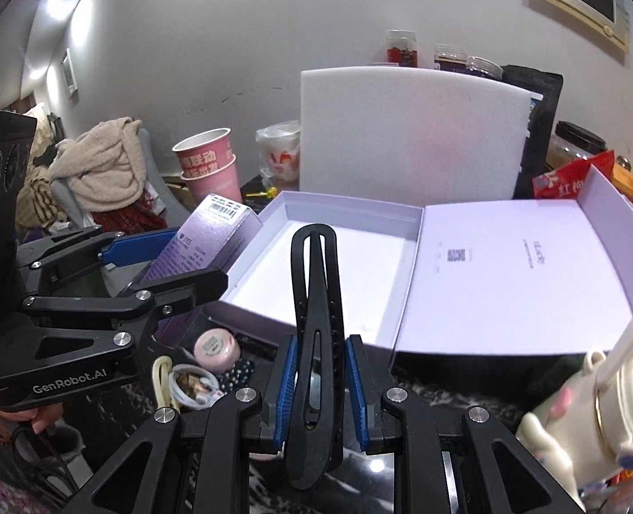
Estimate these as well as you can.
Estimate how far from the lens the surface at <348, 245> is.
The surface at <348, 245> sits about 0.386 m away.
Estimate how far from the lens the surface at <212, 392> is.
The surface at <212, 392> sits about 0.219 m away.
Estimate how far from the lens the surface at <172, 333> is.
The surface at <172, 333> sits about 0.128 m away.
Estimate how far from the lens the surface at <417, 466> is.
The surface at <417, 466> sits about 0.044 m away.
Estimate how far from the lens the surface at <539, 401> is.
The surface at <539, 401> sits about 0.175 m away.
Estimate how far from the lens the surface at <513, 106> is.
The surface at <513, 106> sits about 0.218 m away.
